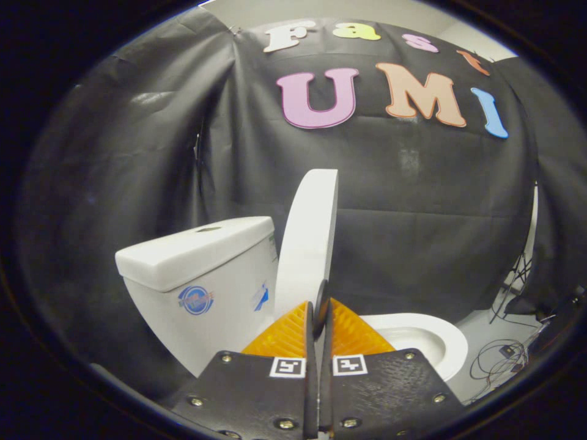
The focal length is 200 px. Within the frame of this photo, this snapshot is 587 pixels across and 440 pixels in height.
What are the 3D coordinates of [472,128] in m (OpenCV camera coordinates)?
(0.687, -0.445, 0.467)

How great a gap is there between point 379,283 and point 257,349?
71.4cm

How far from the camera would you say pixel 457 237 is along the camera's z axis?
0.558m

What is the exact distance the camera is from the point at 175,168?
1.779 feet

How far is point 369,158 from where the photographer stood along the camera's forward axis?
0.622 meters

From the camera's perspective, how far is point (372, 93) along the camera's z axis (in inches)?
21.97

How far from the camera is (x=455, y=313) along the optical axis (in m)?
0.599

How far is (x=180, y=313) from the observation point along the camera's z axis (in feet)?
0.546

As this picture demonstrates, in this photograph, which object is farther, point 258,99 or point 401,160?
point 258,99

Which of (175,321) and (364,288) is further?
(364,288)

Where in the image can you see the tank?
[197, 275]

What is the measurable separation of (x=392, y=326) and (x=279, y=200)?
1.947ft

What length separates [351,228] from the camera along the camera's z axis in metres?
0.671

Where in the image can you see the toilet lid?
(309, 238)

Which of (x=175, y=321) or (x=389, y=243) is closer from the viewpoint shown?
(x=175, y=321)

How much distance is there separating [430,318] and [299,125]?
2.739ft

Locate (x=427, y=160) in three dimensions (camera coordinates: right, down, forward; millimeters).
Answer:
(460, -249, 559)

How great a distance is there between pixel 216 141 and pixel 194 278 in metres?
0.633

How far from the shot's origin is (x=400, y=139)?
57.5 cm
